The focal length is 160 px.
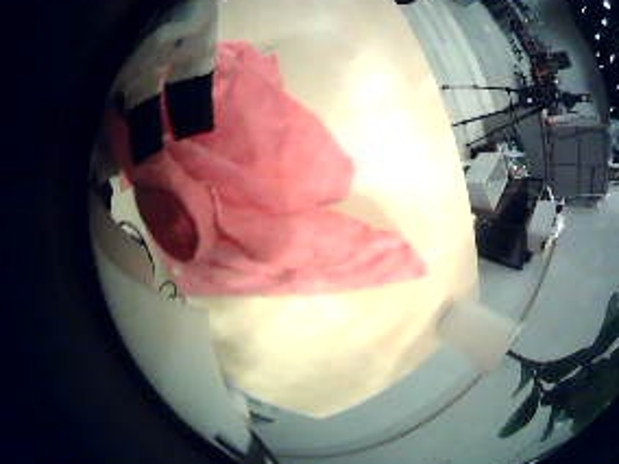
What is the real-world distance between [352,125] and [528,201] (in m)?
1.72

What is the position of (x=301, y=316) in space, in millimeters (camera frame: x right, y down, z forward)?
(-22, 146, 287)

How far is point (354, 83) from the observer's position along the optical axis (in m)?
0.18

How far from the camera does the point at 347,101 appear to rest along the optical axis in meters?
0.19

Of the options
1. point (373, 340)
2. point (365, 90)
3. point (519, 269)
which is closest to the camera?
point (365, 90)

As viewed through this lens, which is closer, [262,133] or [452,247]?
[262,133]

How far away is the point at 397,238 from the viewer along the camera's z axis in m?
0.25

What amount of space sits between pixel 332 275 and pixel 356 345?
199 mm

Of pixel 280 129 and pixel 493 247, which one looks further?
pixel 493 247

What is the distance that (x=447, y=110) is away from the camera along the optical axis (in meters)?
0.80

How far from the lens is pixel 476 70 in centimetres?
57.9

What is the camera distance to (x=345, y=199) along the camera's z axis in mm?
233

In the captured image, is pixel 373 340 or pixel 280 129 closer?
pixel 280 129

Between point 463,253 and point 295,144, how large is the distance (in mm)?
449

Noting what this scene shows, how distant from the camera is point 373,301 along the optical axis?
0.961 feet

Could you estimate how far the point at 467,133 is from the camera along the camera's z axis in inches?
33.80

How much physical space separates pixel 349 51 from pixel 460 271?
0.56m

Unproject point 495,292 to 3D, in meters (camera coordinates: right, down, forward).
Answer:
(1.121, 0.507, 0.583)

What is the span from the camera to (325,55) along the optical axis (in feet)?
0.55

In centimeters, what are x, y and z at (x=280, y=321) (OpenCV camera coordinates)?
(-6.1, 15.3, 28.6)

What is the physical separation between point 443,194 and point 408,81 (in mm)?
241

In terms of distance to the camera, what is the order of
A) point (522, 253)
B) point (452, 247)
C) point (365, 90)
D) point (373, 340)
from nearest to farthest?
point (365, 90) < point (452, 247) < point (373, 340) < point (522, 253)

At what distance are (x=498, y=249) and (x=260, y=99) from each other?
1489mm
